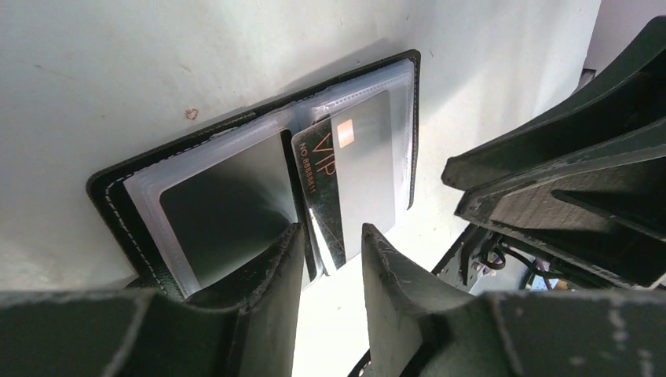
the spot at pixel (528,68) observed depth: 0.320 m
distance camera to the spot at pixel (638,228): 0.133 m
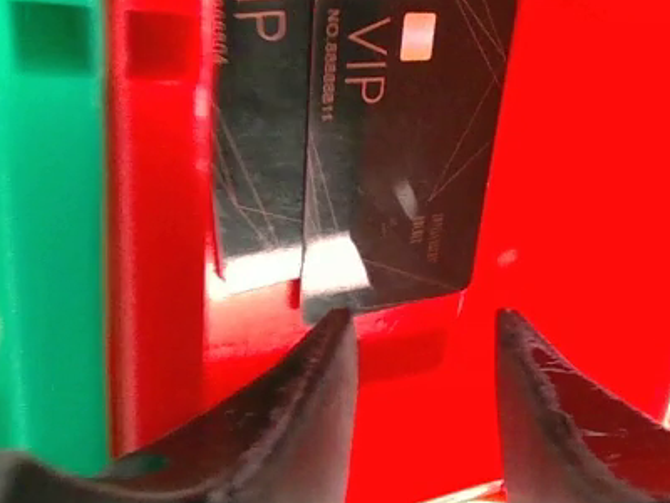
the spot at pixel (622,443) observed depth: 0.077 m
distance camera to the spot at pixel (290,2): 0.137 m
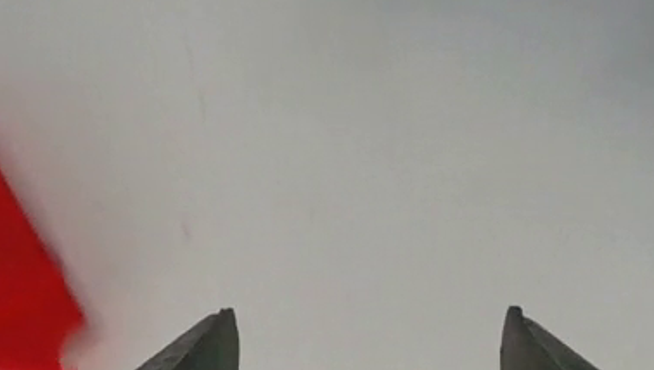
the spot at pixel (194,30) observed depth: 0.284 m
distance camera to the spot at pixel (383,123): 0.240 m
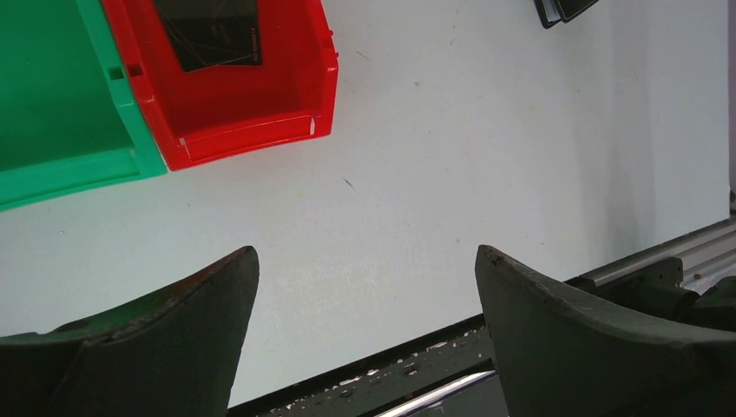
the spot at pixel (685,113) observed depth: 0.513 m
distance camera to the spot at pixel (326,29): 0.241 m
